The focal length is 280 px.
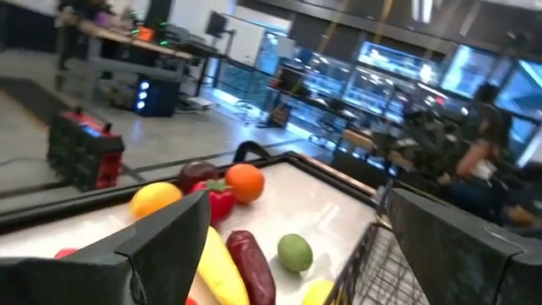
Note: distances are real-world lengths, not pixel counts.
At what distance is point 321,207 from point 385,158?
17.9 centimetres

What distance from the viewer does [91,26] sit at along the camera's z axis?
2.86 meters

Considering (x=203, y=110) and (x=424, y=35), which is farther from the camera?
(x=203, y=110)

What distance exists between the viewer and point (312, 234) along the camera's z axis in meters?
0.51

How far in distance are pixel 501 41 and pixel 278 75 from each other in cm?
317.4

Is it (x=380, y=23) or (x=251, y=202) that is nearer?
(x=251, y=202)

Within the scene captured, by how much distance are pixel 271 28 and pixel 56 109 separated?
3.31 m

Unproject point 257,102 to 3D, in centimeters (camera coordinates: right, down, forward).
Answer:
(-30.2, -97.0, 499.3)

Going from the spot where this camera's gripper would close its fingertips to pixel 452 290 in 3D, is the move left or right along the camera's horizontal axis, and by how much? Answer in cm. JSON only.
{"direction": "right", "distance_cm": 3.8}

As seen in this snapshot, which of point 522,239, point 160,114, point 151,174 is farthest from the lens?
point 160,114

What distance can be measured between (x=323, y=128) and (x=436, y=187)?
13.207ft

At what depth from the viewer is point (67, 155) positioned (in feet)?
5.73

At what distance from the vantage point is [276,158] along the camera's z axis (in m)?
0.82

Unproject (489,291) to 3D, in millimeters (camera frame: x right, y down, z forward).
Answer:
(49, 31, 62)

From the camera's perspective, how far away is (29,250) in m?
0.27

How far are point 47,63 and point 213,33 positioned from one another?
2556mm

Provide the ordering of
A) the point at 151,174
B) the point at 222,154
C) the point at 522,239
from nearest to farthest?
the point at 522,239 < the point at 151,174 < the point at 222,154

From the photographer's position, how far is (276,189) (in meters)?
0.64

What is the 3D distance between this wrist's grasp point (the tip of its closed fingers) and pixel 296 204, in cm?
50.7

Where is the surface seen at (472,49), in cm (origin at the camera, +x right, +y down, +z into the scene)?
(274.4, -146.4, 374.9)

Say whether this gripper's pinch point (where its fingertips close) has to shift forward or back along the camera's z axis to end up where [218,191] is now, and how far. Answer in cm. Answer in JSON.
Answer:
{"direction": "forward", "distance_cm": 29.5}

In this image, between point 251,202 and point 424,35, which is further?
point 424,35

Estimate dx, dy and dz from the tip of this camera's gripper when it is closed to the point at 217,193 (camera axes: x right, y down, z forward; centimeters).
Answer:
(-9.3, 3.7, 29.4)

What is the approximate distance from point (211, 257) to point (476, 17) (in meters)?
4.88

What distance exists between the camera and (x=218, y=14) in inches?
168.61

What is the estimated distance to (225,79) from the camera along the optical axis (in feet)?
16.80

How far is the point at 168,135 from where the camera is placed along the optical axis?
315.6cm
